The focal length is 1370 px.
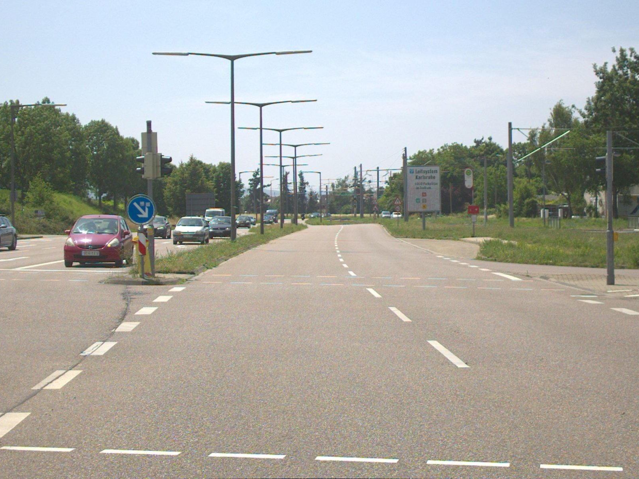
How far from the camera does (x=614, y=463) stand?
8.50 meters

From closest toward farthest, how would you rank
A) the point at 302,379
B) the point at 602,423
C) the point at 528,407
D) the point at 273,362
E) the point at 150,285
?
the point at 602,423
the point at 528,407
the point at 302,379
the point at 273,362
the point at 150,285

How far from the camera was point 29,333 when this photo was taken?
1747cm

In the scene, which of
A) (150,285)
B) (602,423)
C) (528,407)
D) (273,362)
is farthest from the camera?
(150,285)

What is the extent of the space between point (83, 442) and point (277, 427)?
1.44m

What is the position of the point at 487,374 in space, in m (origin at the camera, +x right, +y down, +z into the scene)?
(1.62, 1.29, 13.21)

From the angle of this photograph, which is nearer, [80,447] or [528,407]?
[80,447]

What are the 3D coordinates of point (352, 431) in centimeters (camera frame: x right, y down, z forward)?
(23, 136, 972)

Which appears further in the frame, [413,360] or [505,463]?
[413,360]

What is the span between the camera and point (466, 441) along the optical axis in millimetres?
9245

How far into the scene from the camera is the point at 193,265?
117 ft

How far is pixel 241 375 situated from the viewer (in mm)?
13143

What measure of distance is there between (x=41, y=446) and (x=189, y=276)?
21.9 m

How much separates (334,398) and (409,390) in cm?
78

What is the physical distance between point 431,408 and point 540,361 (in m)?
3.95

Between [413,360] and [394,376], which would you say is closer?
[394,376]

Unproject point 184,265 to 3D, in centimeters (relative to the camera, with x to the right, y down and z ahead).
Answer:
(-350, 67, 3541)

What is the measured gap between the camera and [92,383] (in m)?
12.4

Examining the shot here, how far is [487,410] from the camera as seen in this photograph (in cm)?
1076

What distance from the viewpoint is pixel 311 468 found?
8.21 meters

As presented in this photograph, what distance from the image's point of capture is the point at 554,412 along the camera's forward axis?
10.7 metres

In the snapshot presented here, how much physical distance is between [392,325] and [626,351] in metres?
4.31

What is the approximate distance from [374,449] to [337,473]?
2.94 ft
